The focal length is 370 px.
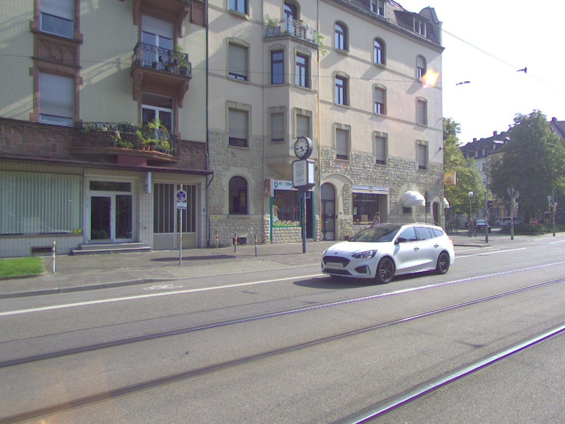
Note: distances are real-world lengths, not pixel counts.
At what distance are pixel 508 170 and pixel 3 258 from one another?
47133 millimetres

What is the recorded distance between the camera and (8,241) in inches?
560

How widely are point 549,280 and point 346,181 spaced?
16495mm

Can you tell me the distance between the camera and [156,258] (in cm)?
1346

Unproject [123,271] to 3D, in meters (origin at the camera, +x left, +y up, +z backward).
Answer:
(4.66, -1.66, -10.95)

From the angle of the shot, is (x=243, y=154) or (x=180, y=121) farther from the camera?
(x=243, y=154)

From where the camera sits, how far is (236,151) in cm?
1980

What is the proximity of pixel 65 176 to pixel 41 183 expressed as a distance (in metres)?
0.85

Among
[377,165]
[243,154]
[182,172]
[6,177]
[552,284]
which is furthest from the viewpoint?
[377,165]

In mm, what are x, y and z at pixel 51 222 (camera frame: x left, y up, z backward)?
(9285, -397, -15074)

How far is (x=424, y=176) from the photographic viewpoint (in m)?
29.5

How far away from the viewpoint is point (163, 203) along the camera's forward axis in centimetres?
1785

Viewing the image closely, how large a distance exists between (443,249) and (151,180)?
1304cm

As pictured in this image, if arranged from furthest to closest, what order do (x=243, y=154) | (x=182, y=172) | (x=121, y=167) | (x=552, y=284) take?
1. (x=243, y=154)
2. (x=182, y=172)
3. (x=121, y=167)
4. (x=552, y=284)

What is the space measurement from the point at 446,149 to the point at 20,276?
124 ft

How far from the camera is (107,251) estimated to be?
15165 millimetres

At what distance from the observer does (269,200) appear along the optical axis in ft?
68.1

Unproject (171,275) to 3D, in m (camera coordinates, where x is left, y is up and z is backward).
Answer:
(3.23, -1.78, -10.83)

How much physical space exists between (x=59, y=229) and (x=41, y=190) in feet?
5.28

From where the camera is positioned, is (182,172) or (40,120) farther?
(182,172)

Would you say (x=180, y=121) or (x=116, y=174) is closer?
(x=116, y=174)

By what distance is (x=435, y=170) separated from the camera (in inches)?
1197

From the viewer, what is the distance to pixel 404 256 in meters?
9.57
